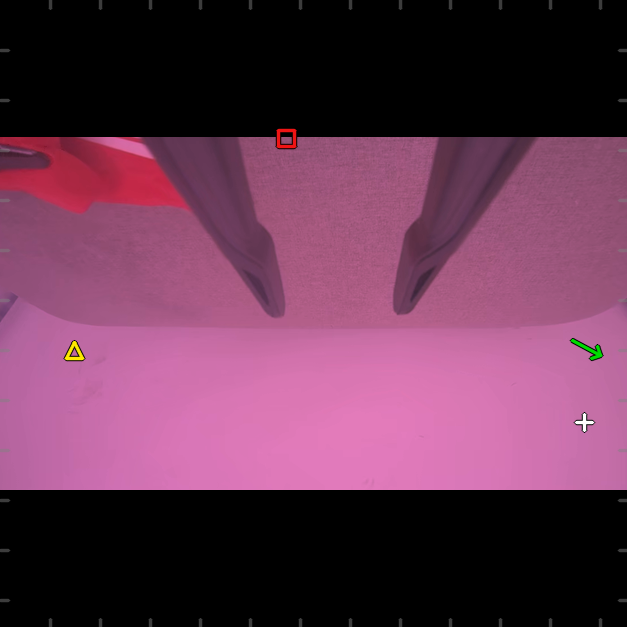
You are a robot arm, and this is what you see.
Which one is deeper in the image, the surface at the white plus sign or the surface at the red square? The surface at the white plus sign.
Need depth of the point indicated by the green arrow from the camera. 57.8 cm.
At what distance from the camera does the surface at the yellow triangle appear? 82.4 cm.
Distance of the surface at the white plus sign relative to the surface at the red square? 74.4 cm.
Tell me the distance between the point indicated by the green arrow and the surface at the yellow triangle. 139.8 cm.
